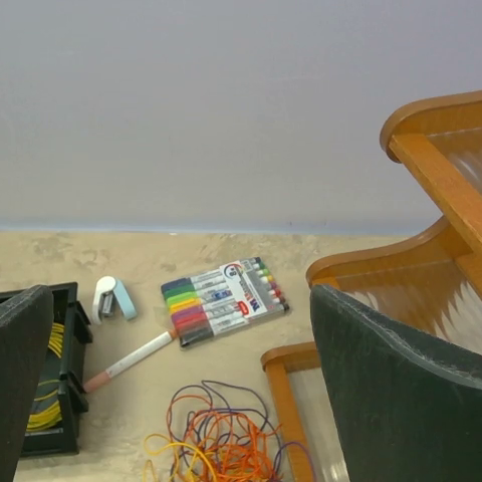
Straight-line from the fingertips, is the loose pen at x=128, y=362 further than 500 millimetres away?
no
Left or right: which lateral move takes the gripper away from the small white-blue stapler at x=111, y=298?
right
